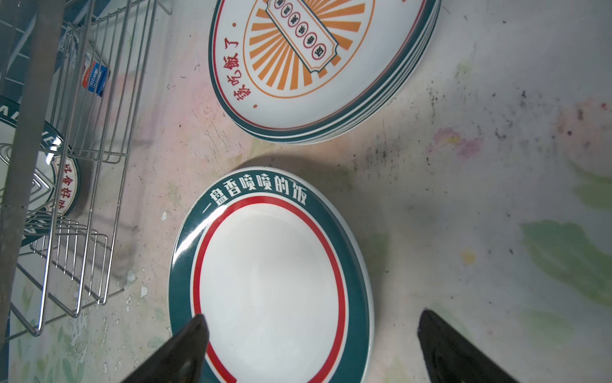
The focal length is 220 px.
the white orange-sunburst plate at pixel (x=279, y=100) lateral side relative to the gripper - Left.
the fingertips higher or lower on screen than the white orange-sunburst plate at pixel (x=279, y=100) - Lower.
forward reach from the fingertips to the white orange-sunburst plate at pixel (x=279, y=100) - 12.2 centimetres.
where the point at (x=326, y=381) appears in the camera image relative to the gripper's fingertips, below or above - Below.
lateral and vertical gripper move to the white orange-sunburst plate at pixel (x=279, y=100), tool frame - 2.2 centimetres left / 7.7 centimetres up.
